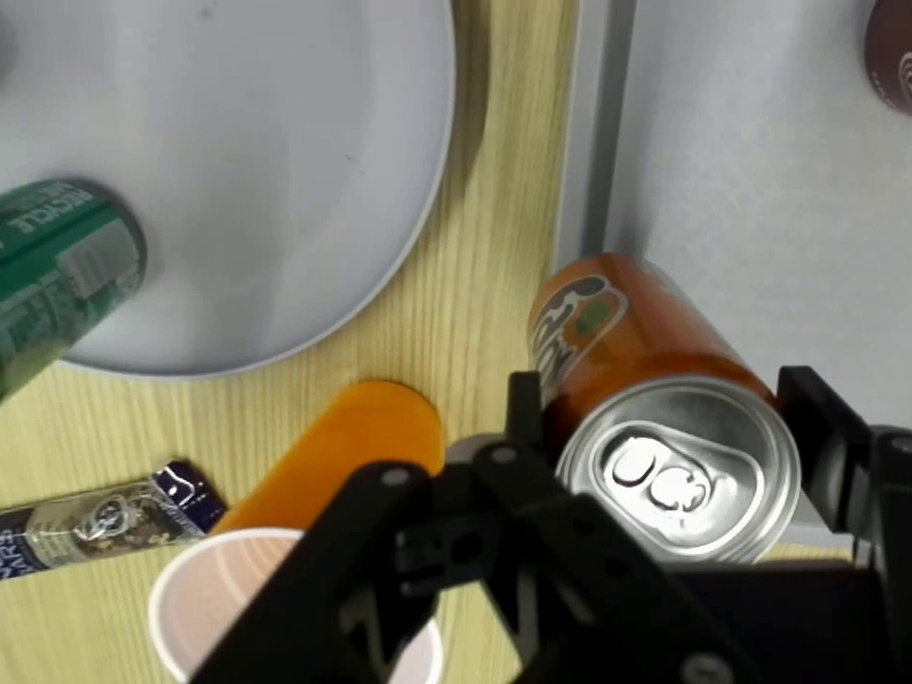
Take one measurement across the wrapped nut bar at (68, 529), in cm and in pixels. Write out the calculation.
Real size: about 3.3 cm
Edge pixels: (60, 497), (78, 563)
Apparent size = sqrt((78 - 60)^2 + (563 - 497)^2) = 68 px
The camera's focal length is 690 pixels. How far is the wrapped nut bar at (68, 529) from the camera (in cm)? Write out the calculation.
Depth = focal length * real size / apparent size = 690 * 3.3 / 68 = 33.5 cm
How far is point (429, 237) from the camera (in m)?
0.28
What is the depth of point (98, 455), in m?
0.34
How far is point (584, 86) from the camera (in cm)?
24.1
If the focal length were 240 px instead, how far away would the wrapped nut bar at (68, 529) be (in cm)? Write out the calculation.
Depth = focal length * real size / apparent size = 240 * 3.3 / 68 = 11.6 cm
